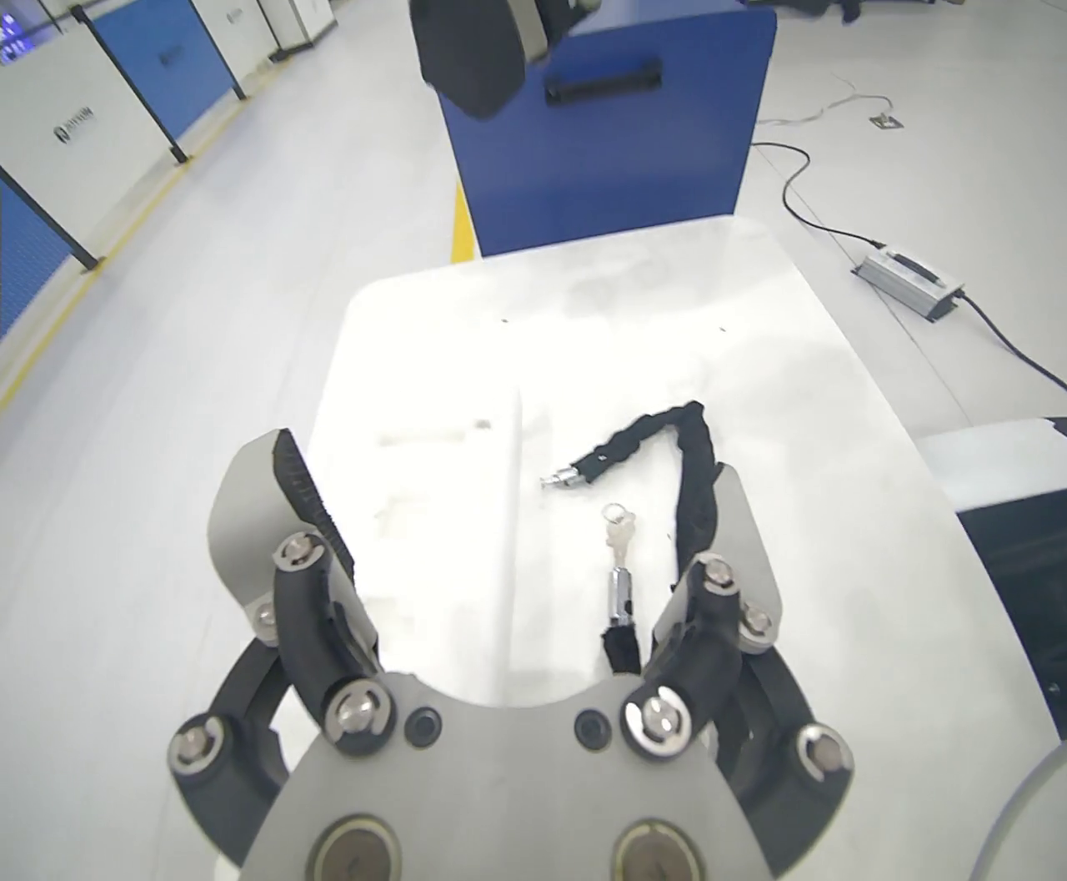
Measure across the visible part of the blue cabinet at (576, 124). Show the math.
True size ≈ 40.3 cm
Edges: (452, 146), (761, 93)
Size in the image = sqrt((761 - 452)^2 + (146 - 93)^2) = 314 px
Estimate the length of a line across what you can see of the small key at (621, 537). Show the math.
True size ≈ 5.3 cm
Edges: (617, 504), (626, 565)
Size in the image = sqrt((626 - 617)^2 + (565 - 504)^2) = 62 px
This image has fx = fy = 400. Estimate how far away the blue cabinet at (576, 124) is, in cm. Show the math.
Distance = focal length * true size / size in the image = 400 * 40.3 / 314 = 51.3 cm
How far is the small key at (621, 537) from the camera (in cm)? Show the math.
Distance = focal length * true size / size in the image = 400 * 5.3 / 62 = 34.2 cm
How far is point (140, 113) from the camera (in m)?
2.727
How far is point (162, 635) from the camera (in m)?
1.028
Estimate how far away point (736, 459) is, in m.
0.359
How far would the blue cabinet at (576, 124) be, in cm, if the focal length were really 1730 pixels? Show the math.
Distance = focal length * true size / size in the image = 1730 * 40.3 / 314 = 222.0 cm
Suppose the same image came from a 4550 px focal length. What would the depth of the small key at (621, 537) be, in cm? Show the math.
Distance = focal length * true size / size in the image = 4550 * 5.3 / 62 = 389.0 cm
